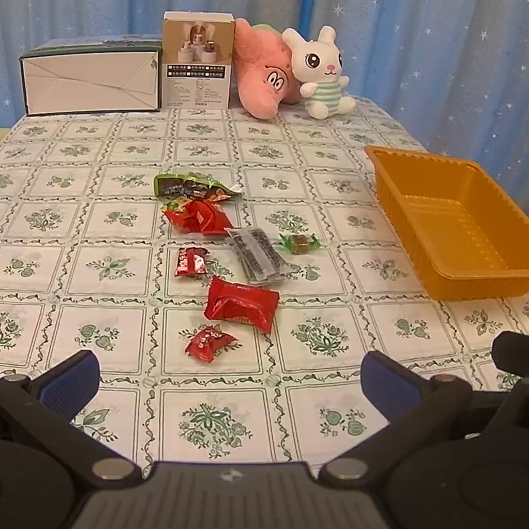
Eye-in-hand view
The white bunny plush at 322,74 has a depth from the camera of 70.0cm.
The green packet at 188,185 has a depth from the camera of 49.2cm.
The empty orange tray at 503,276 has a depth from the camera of 34.5cm.
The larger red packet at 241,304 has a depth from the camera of 34.9cm.
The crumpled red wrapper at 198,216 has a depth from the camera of 46.1cm.
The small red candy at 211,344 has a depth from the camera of 32.7cm.
